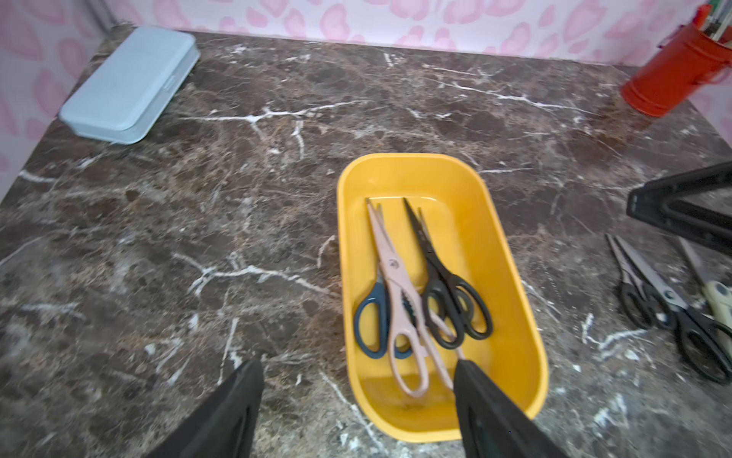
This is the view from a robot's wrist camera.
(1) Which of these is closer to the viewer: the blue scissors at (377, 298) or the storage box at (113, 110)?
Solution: The blue scissors.
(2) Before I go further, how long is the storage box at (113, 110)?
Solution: 0.198 m.
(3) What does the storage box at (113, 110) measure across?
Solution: 0.100 m.
